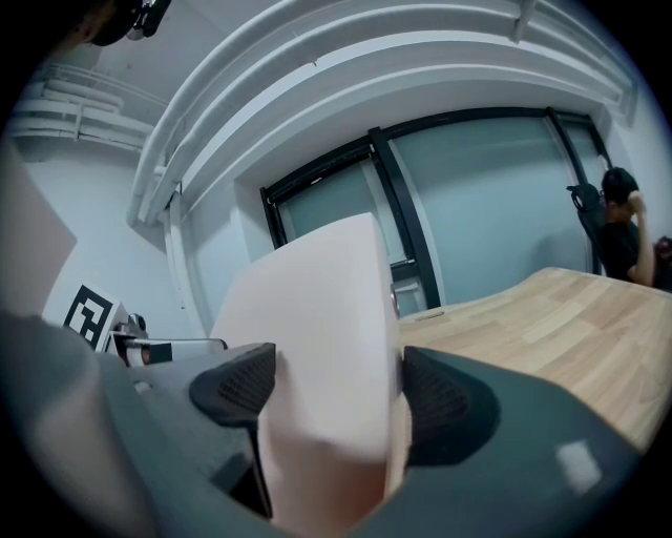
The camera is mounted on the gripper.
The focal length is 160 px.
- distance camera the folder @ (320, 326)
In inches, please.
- 3.6 in.
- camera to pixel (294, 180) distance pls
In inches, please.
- 41.1 in.
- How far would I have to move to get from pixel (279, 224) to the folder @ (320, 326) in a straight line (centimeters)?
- 119.7 cm.
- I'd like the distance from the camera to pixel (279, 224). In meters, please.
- 1.147 m.
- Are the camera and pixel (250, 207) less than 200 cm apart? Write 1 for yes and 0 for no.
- 1
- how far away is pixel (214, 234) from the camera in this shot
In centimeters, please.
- 101.7 cm.
